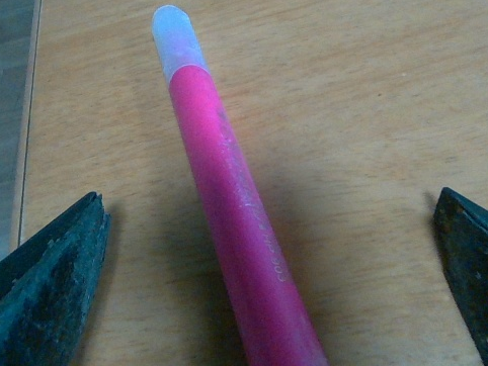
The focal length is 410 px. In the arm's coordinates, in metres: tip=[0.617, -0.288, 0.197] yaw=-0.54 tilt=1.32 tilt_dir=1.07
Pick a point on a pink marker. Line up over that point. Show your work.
Pink marker: pixel (277, 333)
Spot straight below the gripper: (261, 213)
Gap right in the picture: about 0.002 m
Gap up in the picture: about -0.028 m
Picture right, in the arm's axes = (cos(yaw), sin(yaw)) = (cos(-0.54), sin(-0.54)) = (0.858, -0.514)
Picture up, in the arm's axes = (-sin(yaw), cos(yaw)) = (0.514, 0.858)
Move = gap right * picture right + gap up * picture up = 0.002 * (0.858, -0.514) + (-0.028) * (0.514, 0.858) = (-0.013, -0.025) m
Goal = tip + move = (0.617, -0.288) + (-0.013, -0.025) = (0.604, -0.313) m
Length of the move = sqrt((-0.013)^2 + (-0.025)^2) = 0.028 m
Lined up already (within 0.02 m)? 0.028 >= 0.02, so no
